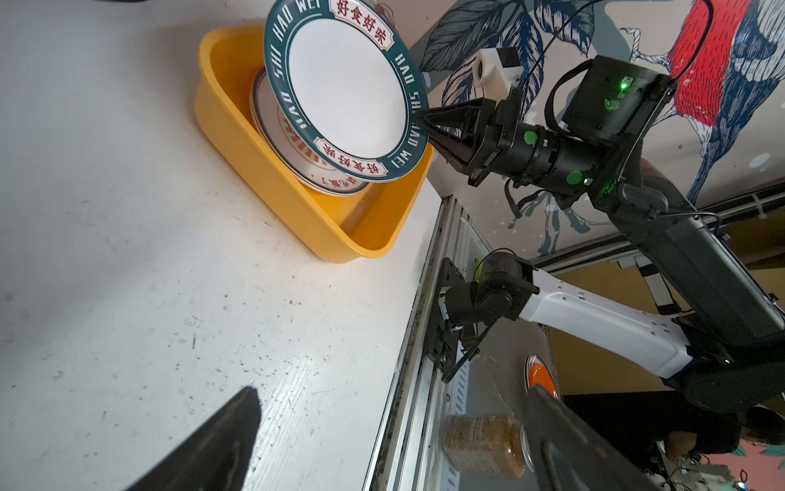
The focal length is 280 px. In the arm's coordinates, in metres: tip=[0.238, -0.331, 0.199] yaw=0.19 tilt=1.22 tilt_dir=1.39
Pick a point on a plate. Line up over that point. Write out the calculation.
Plate: at (342, 67)
Spot straight below the gripper: (206, 423)
Gap right in the picture ~ -0.009 m (as if seen from straight overhead; perspective puts the point's pixel right of the landing spot)
Gap up in the picture ~ 0.282 m
Picture right, in the arm's axes = (cos(yaw), sin(yaw)) = (cos(0.19), sin(0.19)) = (0.982, 0.189)
Picture up, in the arm's axes = (-sin(yaw), cos(yaw)) = (-0.189, 0.982)
Move = gap right * picture right + gap up * picture up = -0.009 * (0.982, 0.189) + 0.282 * (-0.189, 0.982) = (-0.062, 0.275) m
Target = tip + move = (0.238, -0.331) + (-0.062, 0.275) = (0.176, -0.056) m
Distance to move = sqrt((-0.062)**2 + 0.275**2) = 0.282 m
Lined up before moving (within 0.02 m)? 0.282 >= 0.02, so no
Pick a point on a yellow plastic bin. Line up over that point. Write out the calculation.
Yellow plastic bin: at (328, 227)
Spot straight below the gripper: (206, 423)
Gap right in the picture ~ 0.034 m
Gap up in the picture ~ 0.146 m
Picture right, in the arm's axes = (cos(yaw), sin(yaw)) = (cos(0.19), sin(0.19)) = (0.982, 0.189)
Picture up, in the arm's axes = (-sin(yaw), cos(yaw)) = (-0.189, 0.982)
Move = gap right * picture right + gap up * picture up = 0.034 * (0.982, 0.189) + 0.146 * (-0.189, 0.982) = (0.006, 0.150) m
Target = tip + move = (0.238, -0.331) + (0.006, 0.150) = (0.244, -0.181) m
Distance to move = sqrt(0.006**2 + 0.150**2) = 0.150 m
Lined up before moving (within 0.02 m)? 0.150 >= 0.02, so no
